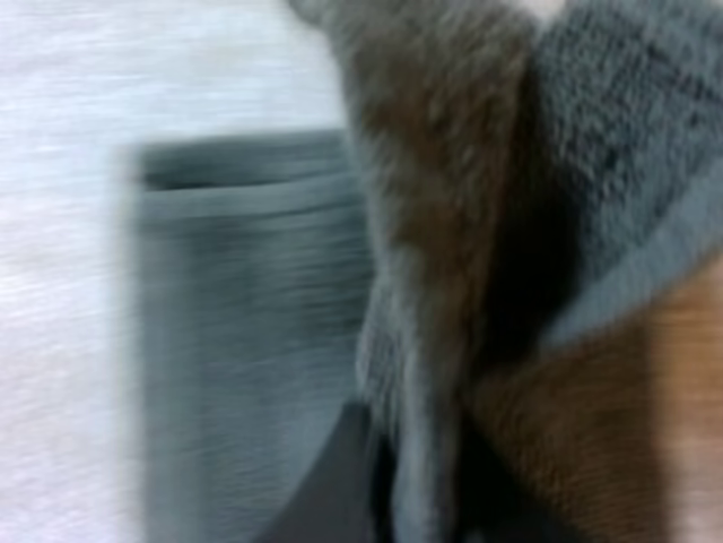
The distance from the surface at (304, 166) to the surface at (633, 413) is 9.1 cm.
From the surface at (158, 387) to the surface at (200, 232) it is 3.9 cm.
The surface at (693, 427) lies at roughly 15.4 cm from the camera.
